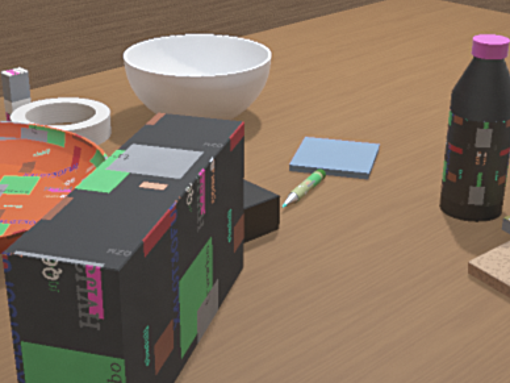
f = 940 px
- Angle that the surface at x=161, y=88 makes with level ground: 79°
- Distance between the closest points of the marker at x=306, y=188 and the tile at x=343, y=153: 10 millimetres
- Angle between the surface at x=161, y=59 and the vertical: 16°
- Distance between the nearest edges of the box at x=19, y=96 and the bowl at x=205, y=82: 107 millimetres
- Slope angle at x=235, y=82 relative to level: 84°
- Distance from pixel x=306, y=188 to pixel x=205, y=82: 177 millimetres
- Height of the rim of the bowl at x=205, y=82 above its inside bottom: 72 millimetres
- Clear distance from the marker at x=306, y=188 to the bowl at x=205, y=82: 139 millimetres
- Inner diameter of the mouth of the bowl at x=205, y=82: 158 millimetres
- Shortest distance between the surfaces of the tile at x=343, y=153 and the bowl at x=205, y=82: 74 millimetres
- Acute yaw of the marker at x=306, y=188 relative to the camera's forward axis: 27°
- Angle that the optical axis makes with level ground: 24°
